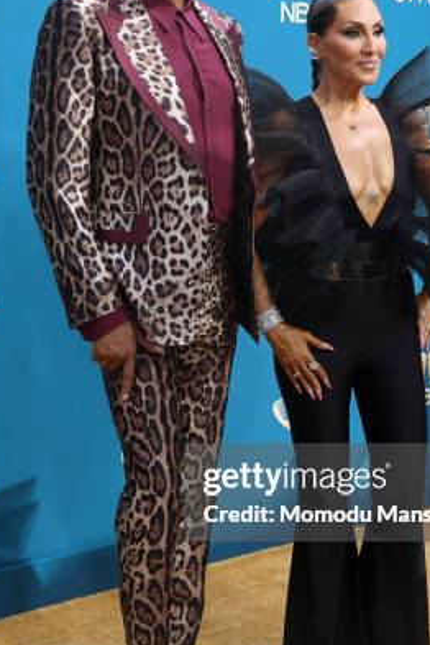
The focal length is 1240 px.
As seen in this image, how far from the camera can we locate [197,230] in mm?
2368

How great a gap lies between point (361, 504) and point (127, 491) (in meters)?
1.64

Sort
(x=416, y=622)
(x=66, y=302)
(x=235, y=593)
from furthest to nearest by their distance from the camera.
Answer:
1. (x=235, y=593)
2. (x=416, y=622)
3. (x=66, y=302)

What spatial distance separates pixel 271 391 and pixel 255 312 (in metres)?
1.17

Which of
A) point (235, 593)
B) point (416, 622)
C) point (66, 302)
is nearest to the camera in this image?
point (66, 302)

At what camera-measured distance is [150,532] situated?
2.41 metres

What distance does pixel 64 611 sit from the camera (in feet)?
10.8

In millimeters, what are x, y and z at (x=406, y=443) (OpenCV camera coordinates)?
(419, 267, 2706)

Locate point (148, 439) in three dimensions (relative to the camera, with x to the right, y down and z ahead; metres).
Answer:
(-0.13, 0.22, 2.37)

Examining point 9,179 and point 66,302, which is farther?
point 9,179

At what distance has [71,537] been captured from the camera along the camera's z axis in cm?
338

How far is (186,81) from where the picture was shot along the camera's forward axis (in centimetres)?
233

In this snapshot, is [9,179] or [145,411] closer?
[145,411]

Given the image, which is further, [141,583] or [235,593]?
[235,593]

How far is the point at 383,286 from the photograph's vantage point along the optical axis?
8.69ft

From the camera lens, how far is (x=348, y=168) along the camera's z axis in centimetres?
260

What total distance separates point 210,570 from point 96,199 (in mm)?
1586

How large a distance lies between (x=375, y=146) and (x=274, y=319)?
0.42 m

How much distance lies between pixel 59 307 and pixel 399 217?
1037mm

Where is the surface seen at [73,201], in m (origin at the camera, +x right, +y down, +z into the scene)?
(-0.25, -0.22, 2.23)

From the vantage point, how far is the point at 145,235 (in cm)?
233

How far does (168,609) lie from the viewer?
99.9 inches

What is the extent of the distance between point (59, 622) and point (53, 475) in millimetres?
386
